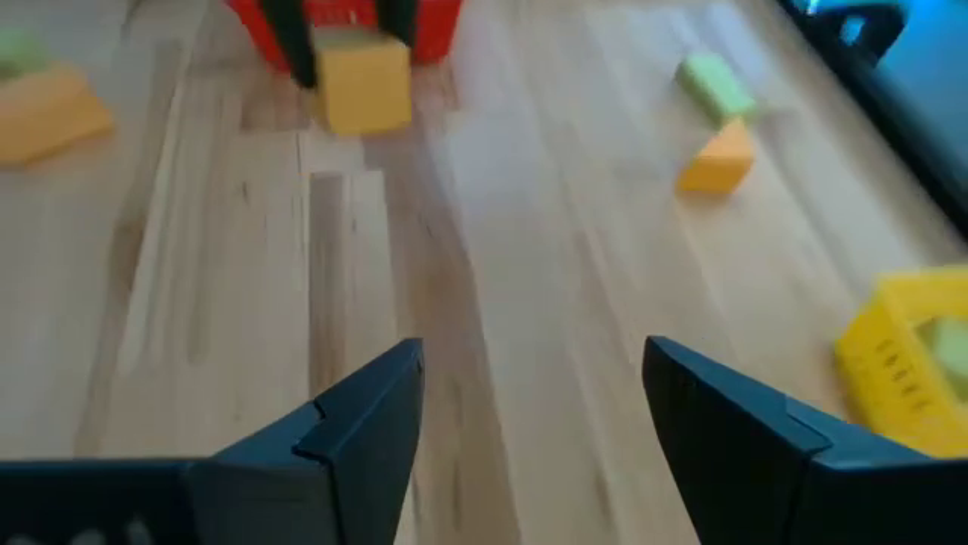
Compared with the yellow bin at 899,391, is the green block at 707,77 on the right or the left in the picture? Answer in JSON.
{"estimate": "left"}
The yellow bin at 899,391 is fixed in place; which horizontal direction should the orange block at 717,168 be shifted to reach it? Answer in JSON.
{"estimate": "right"}
For the gripper to move toward the yellow bin at 899,391, is the correct image-space direction up or down? Answer in JSON.
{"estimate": "down"}
In the image, going from the green block at 707,77 to the yellow bin at 899,391, is the direction up or down? Answer in JSON.
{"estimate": "down"}
Take the orange block at 717,168 as the reference point: in the frame, is the yellow bin at 899,391 up or down from it? Answer in JSON.
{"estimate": "down"}
Will the fingertips stop short of the orange block at 717,168 if the gripper is pushed forward 420 mm? Answer in JSON.
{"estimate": false}
